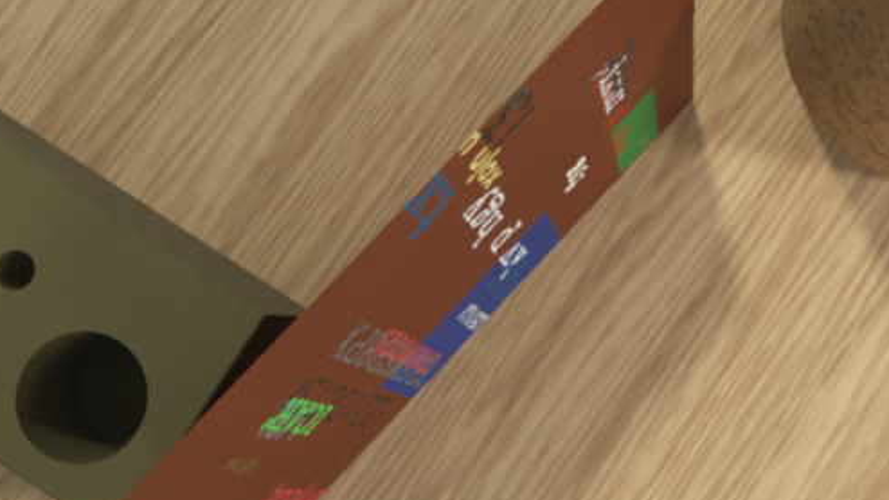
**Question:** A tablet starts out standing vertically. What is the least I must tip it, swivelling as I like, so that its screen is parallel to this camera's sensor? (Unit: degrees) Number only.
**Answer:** 85

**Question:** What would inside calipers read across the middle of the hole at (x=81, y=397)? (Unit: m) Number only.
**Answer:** 0.03

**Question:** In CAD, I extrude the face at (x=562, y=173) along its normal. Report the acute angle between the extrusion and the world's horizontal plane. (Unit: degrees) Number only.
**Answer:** 11

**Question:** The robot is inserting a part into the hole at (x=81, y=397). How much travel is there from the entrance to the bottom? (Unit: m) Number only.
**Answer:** 0.04

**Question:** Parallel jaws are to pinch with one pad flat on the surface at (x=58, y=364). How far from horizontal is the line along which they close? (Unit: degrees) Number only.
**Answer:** 0

